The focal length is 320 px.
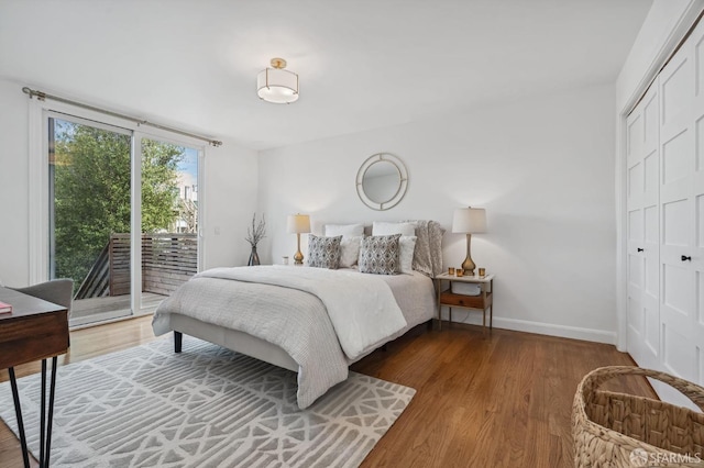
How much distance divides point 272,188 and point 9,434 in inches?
170

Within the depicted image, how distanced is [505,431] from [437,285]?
81.3 inches

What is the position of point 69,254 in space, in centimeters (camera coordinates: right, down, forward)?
(-310, 22, 351)

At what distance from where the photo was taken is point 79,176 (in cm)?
359

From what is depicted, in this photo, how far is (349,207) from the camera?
183 inches

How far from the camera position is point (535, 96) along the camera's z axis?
337cm

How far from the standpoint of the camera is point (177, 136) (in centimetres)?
446

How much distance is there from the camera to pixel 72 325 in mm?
3457

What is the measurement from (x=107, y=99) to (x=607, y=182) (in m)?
5.18

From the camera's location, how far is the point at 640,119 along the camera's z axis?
247cm

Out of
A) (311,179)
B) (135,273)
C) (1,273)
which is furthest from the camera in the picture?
(311,179)

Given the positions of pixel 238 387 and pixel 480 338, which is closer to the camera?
pixel 238 387

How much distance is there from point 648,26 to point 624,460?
2.69 m

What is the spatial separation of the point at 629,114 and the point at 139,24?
393 centimetres

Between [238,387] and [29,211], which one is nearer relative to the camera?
[238,387]

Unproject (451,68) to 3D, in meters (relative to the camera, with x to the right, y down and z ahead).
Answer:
(0.87, -1.45, 2.79)

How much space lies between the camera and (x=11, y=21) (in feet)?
7.13

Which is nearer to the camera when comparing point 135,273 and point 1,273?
point 1,273

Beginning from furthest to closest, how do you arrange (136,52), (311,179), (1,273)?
(311,179) > (1,273) > (136,52)

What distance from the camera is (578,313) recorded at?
10.4 ft

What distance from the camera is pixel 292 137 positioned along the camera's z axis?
16.1 feet

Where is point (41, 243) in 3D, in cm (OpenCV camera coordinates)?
(-314, 9, 322)

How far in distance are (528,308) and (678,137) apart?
6.89 feet
